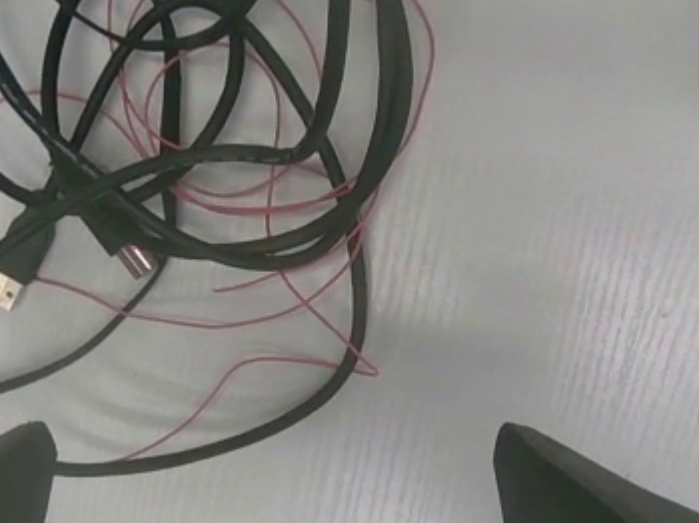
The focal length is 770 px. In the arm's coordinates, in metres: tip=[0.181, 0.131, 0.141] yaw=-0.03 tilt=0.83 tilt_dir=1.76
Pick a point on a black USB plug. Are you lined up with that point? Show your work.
Black USB plug: at (16, 272)
Where the gripper would land if lowered straight down: (357, 368)
Error right in the picture ≈ -0.135 m
Error up in the picture ≈ 0.035 m
Picture right, in the arm's axes = (cos(yaw), sin(yaw)) = (cos(-0.03), sin(-0.03)) = (1.000, -0.030)
Picture up, in the arm's axes = (-sin(yaw), cos(yaw)) = (0.030, 1.000)
Move = error right * picture right + error up * picture up = -0.135 * (1.000, -0.030) + 0.035 * (0.030, 1.000) = (-0.134, 0.039) m
New position = tip + move = (0.181, 0.131) + (-0.134, 0.039) = (0.047, 0.170) m
Length of the move = sqrt((-0.134)^2 + 0.039^2) = 0.140 m
Lined up (within 0.02 m)? 0.140 >= 0.02, so no
